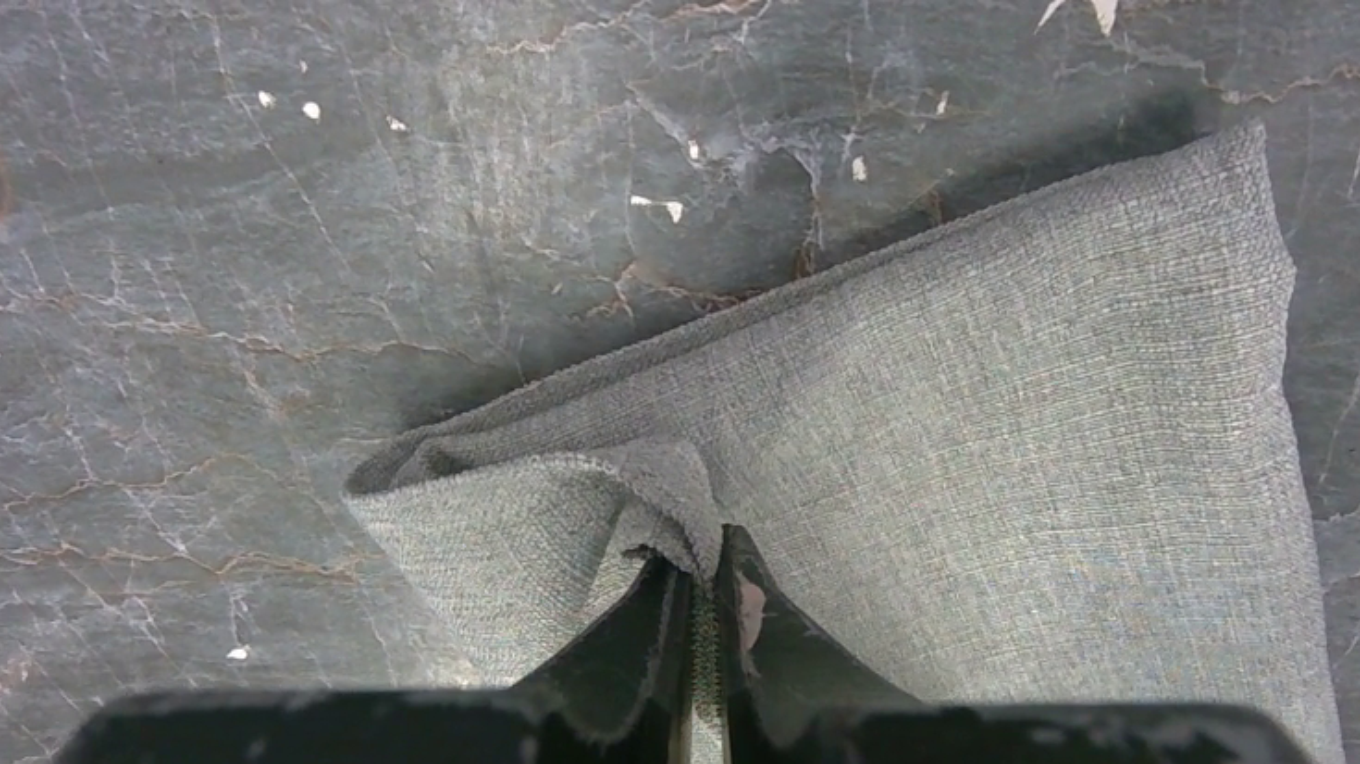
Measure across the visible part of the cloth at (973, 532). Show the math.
Physical size ≈ 16.0 cm
Endpoints: (428, 599), (1303, 492)
Apparent size = √((1303 − 428)² + (599 − 492)²) = 882 px
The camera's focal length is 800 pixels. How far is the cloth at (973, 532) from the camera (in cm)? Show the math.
Depth = focal length × physical size / apparent size = 800 × 16.0 / 882 = 14.5 cm
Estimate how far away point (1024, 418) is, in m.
0.146
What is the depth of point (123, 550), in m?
0.177
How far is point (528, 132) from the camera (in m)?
0.130
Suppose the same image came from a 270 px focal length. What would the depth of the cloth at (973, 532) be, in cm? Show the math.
Depth = focal length × physical size / apparent size = 270 × 16.0 / 882 = 4.9 cm
